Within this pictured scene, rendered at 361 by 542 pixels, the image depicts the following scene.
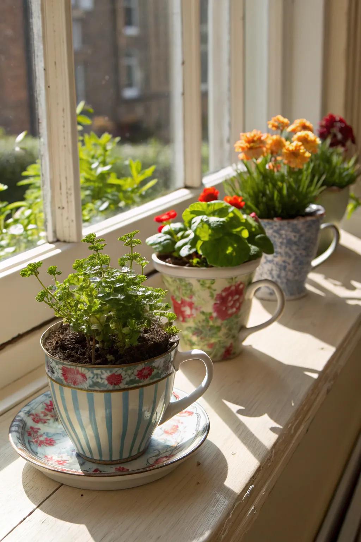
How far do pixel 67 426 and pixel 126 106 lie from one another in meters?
0.83

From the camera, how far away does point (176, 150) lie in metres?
1.23

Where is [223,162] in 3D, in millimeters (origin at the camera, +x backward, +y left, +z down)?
(-1457, -114, -285)

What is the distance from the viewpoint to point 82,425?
0.53 m

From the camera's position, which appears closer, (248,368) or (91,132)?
(248,368)

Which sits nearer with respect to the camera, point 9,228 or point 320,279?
point 9,228

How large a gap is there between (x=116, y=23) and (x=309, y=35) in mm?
737

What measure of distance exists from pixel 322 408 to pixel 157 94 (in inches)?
29.1

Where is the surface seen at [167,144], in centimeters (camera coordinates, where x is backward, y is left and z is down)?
(-124, 3, -28)

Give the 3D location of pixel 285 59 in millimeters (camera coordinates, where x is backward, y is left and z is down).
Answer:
(-1626, -308, -621)

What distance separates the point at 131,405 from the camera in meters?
0.52

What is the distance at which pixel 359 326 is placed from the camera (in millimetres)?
1014

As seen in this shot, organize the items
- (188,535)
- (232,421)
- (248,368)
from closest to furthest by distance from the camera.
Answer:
(188,535)
(232,421)
(248,368)

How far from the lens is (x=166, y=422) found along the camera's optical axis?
2.09ft

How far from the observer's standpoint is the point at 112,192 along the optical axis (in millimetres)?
1105

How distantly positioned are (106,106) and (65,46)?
0.37 meters

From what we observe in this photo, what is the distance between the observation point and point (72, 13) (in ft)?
2.97

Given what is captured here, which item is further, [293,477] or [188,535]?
[293,477]

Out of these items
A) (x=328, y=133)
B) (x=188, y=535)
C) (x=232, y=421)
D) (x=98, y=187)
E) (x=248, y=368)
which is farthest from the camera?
(x=328, y=133)

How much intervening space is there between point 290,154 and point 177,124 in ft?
1.00

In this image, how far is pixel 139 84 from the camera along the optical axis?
121cm

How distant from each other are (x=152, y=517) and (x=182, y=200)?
0.75 m

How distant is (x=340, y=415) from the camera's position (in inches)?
43.4
